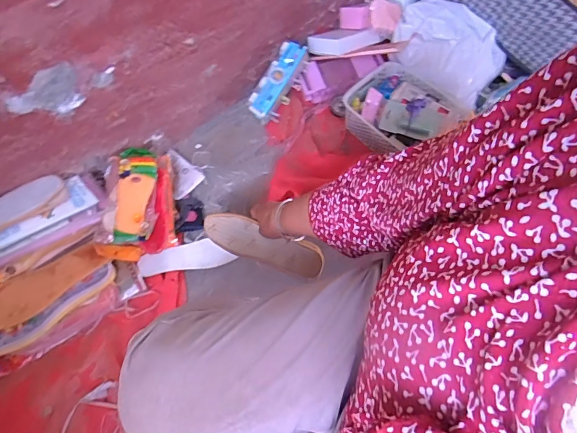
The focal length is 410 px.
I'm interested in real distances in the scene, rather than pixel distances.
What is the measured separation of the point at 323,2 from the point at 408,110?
33.0cm

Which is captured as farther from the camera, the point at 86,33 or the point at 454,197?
the point at 86,33

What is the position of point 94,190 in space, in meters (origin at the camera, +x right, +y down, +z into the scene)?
(-0.391, -0.053, 0.833)

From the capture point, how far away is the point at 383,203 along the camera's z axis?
0.400 meters

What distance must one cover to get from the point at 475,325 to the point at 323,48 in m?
0.920

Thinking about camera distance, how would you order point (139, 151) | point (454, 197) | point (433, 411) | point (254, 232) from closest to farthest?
point (433, 411)
point (454, 197)
point (254, 232)
point (139, 151)

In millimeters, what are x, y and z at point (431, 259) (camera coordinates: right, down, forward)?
(92, 28, 265)

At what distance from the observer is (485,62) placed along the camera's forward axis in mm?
984

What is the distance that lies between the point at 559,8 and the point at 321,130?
1.757 feet

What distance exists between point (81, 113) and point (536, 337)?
2.552 feet

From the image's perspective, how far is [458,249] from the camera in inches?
9.68

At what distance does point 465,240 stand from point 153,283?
0.709 meters

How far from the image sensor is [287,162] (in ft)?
3.091

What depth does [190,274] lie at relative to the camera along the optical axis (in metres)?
0.839

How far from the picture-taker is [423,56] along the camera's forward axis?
97.1cm

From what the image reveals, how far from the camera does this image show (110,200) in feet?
2.747

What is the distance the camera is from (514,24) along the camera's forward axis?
2.967 ft

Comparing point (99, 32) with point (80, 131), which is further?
point (80, 131)

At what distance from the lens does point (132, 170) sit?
33.60 inches

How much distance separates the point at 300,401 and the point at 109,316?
0.582m

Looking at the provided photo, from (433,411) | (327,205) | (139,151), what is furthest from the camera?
(139,151)

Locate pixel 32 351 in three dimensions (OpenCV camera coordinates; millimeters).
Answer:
(-476, 251, 765)

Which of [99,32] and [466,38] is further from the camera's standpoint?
[466,38]
